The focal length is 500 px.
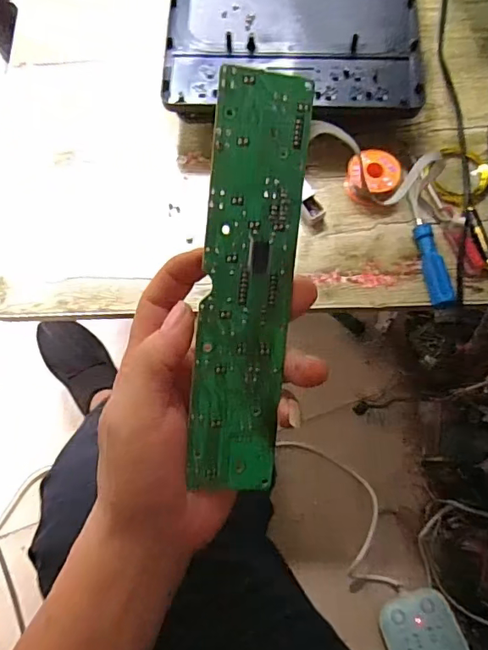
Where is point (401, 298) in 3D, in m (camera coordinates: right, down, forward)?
(0.162, -0.028, 0.518)

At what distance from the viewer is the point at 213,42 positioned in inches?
22.05

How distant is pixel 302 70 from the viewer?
1.811ft

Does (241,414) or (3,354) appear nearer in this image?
(241,414)

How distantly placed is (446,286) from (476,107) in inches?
9.78

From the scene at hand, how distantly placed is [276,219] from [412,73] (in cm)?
40.9

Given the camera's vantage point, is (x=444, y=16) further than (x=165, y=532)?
Yes

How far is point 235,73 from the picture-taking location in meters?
0.229

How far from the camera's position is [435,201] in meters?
0.544

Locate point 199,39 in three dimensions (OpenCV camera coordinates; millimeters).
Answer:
(-51, -330, 561)

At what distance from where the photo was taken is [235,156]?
0.236m

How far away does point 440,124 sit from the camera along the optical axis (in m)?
0.593

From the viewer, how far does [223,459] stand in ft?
0.854

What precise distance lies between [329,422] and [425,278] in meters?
0.537

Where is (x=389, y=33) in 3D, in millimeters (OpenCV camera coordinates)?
(164, -330, 557)

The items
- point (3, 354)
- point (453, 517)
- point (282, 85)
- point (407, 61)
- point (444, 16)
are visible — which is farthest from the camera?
point (3, 354)

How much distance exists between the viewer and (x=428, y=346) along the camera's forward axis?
0.892 metres

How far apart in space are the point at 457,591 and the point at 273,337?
0.829 metres

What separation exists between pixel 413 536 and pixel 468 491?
0.130 metres

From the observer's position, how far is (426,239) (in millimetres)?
526

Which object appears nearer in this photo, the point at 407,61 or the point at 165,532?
the point at 165,532

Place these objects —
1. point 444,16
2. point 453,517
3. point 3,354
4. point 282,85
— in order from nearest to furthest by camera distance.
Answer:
point 282,85
point 444,16
point 453,517
point 3,354

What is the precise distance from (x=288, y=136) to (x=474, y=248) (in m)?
0.359
